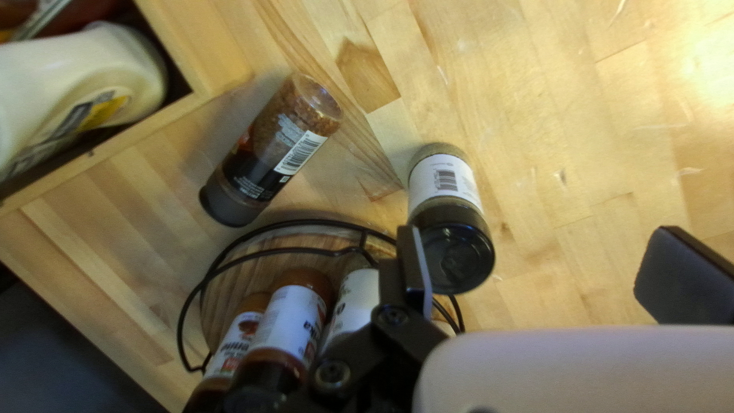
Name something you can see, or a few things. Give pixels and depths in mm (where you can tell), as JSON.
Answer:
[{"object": "white-labelled jar", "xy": [447, 183], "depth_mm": 221}, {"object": "rack", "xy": [252, 264]}, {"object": "dark spice bottle", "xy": [268, 152], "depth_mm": 249}]

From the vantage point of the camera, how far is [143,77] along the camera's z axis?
20.5 centimetres

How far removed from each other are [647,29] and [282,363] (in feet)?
0.942

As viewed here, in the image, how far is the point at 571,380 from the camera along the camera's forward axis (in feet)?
0.232

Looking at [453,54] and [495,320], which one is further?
[495,320]

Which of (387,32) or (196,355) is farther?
(196,355)

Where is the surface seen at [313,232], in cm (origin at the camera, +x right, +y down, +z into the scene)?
(-3.8, 1.3, 29.7)

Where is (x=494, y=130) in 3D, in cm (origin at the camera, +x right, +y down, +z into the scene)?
(8.7, -5.6, 26.9)

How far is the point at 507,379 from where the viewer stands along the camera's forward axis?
0.072m

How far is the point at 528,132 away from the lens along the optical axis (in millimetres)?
267

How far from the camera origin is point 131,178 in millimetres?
321

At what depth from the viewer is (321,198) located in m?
0.310

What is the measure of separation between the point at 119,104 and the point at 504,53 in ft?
0.719

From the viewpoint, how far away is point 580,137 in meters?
0.264

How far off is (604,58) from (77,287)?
47.7 cm

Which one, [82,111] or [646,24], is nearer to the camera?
[82,111]

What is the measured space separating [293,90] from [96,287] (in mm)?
301

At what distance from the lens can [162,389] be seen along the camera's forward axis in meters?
0.455
